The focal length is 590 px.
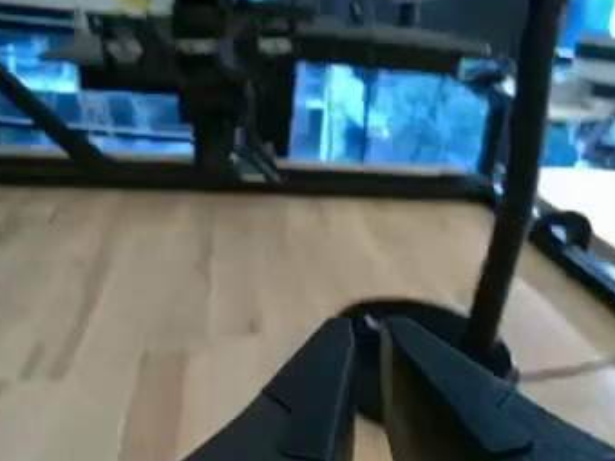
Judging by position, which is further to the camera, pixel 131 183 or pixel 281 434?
pixel 131 183

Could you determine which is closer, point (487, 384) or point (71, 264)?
point (487, 384)

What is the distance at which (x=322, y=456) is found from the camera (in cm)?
5.9

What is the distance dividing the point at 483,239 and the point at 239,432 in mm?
653

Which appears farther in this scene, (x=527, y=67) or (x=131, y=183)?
(x=131, y=183)

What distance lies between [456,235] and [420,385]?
629 millimetres

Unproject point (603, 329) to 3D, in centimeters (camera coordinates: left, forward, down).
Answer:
(-25.2, 49.2, 8.5)

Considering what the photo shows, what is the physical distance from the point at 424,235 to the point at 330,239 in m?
0.116

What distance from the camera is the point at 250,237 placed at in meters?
0.626

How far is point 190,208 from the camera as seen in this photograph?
0.696 m

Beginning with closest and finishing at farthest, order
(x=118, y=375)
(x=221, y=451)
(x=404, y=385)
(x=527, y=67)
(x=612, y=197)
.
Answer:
(x=221, y=451) < (x=404, y=385) < (x=527, y=67) < (x=118, y=375) < (x=612, y=197)

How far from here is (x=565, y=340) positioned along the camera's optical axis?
470 millimetres

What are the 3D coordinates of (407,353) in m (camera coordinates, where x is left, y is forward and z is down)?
(-0.015, 0.086, 0.018)

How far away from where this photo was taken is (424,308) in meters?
0.440

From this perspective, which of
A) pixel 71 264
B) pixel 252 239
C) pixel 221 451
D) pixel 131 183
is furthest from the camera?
pixel 131 183

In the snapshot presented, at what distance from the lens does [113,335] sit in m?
0.427

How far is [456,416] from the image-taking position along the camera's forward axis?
0.066 meters

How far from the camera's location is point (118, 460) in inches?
12.32

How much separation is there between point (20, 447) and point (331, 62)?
2.867 ft

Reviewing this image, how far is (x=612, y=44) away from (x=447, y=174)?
1.912m

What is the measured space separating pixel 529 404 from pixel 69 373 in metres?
0.365

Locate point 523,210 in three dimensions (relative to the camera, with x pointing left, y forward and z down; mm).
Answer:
(-123, 331, -11)

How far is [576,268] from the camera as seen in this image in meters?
0.596
